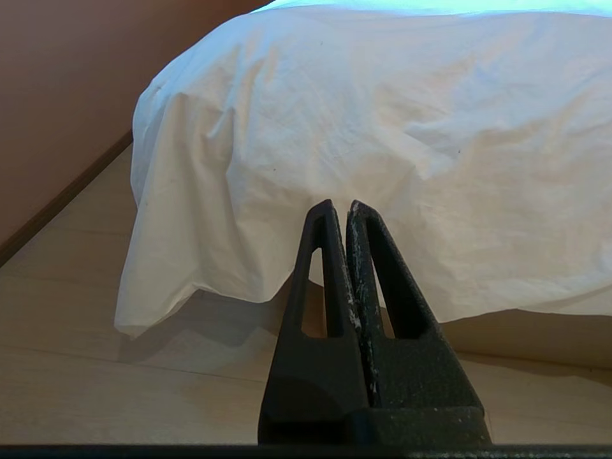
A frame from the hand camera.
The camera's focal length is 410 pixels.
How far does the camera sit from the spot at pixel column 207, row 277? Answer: 67.4 cm.
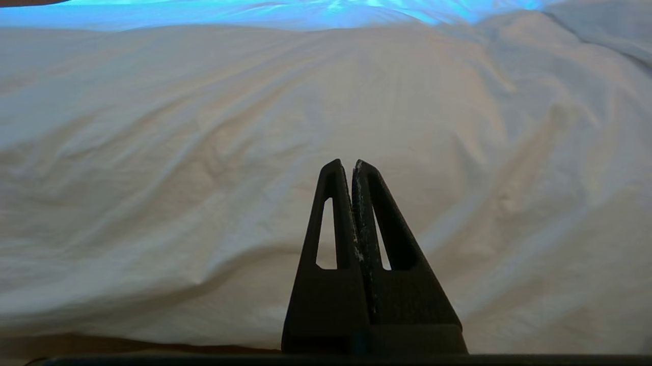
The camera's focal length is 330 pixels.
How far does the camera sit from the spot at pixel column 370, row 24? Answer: 62.6 cm.
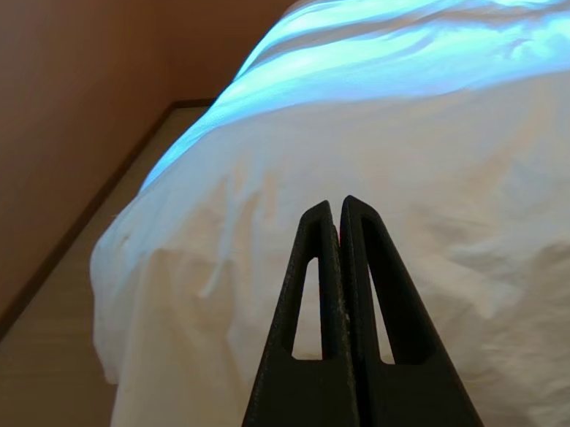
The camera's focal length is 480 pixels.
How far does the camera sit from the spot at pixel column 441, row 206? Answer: 47.7 cm.
